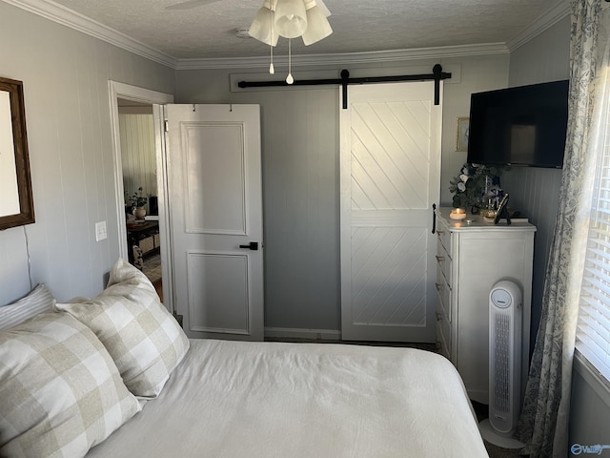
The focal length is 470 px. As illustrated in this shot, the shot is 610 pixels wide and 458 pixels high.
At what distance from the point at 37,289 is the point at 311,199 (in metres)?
2.18

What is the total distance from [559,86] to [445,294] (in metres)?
1.43

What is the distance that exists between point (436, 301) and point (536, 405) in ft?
4.42

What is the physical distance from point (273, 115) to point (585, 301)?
2.61 metres

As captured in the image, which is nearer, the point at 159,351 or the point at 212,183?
the point at 159,351

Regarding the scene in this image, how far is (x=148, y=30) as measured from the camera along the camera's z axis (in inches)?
113

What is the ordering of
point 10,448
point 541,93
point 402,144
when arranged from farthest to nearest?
point 402,144, point 541,93, point 10,448

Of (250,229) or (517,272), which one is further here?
(250,229)

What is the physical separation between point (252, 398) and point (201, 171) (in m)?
2.30

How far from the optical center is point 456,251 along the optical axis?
277 cm

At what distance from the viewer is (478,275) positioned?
2.77m

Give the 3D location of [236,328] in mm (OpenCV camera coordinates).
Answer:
(-569, 832, 3922)

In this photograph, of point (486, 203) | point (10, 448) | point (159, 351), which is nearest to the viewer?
point (10, 448)

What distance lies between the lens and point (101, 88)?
2.85 meters

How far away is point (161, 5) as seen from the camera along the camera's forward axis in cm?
238

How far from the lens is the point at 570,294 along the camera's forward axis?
6.89 feet

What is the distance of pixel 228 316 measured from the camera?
3.92 metres

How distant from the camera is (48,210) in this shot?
2395 millimetres

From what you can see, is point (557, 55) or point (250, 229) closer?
point (557, 55)

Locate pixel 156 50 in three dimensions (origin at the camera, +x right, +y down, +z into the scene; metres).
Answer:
(-1.08, -1.30, 3.42)

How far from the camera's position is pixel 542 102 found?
2.44 meters

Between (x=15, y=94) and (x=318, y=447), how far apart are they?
1.98 metres

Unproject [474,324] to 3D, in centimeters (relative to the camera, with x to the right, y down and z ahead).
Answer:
(102, 58, 283)
